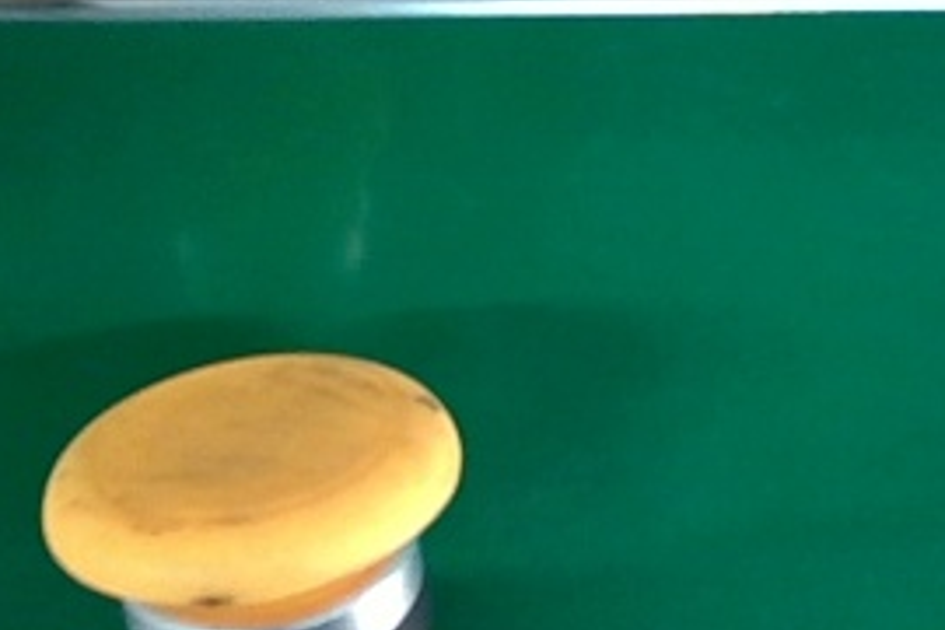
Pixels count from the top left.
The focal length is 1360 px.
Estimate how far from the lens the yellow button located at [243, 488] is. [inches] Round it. It's about 5 inches away.
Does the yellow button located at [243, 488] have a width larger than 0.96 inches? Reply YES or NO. YES
